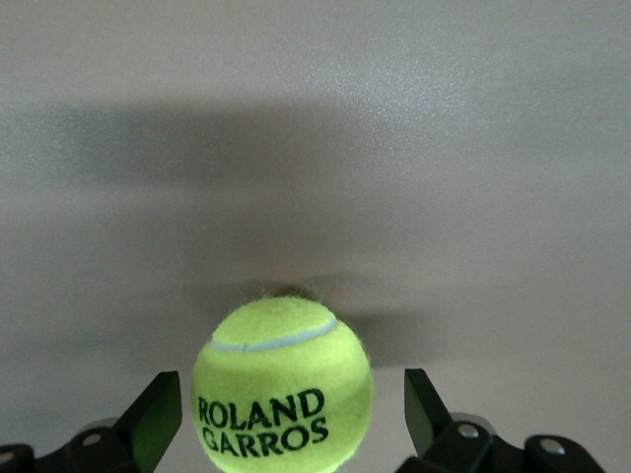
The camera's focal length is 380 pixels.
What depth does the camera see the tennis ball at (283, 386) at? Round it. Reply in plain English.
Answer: Seen from the camera, the tennis ball at (283, 386) lies at a depth of 12 cm.
